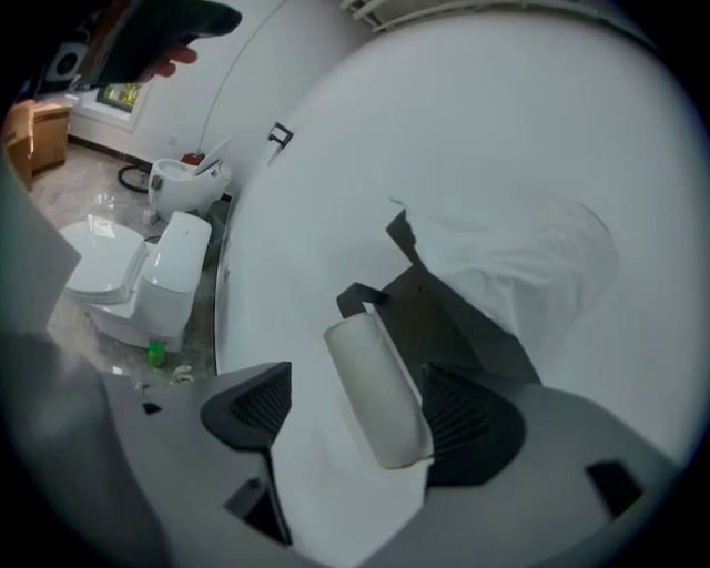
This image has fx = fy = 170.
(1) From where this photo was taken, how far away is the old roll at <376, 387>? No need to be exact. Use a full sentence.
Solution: The range from the camera to the old roll at <376, 387> is 9 centimetres.
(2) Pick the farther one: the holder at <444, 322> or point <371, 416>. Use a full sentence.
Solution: Between the holder at <444, 322> and point <371, 416>, the greater distance from the camera belongs to the holder at <444, 322>.
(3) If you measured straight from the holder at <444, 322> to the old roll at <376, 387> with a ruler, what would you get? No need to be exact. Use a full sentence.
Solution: Taking depth into account, the holder at <444, 322> and the old roll at <376, 387> are 10 centimetres apart.
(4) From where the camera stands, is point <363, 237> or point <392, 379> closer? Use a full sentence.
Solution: Of point <363, 237> and point <392, 379>, the camera is closer to point <392, 379>.
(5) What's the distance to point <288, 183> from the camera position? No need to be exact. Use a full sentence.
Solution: Point <288, 183> is at a depth of 48 centimetres.
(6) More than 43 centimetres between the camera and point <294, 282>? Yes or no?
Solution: no
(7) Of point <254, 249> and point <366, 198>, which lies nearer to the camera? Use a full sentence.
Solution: Looking at point <254, 249> and point <366, 198>, the camera sits closer to point <366, 198>.
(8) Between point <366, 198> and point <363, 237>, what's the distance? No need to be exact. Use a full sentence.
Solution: The segment joining point <366, 198> and point <363, 237> has a length of 7 centimetres.
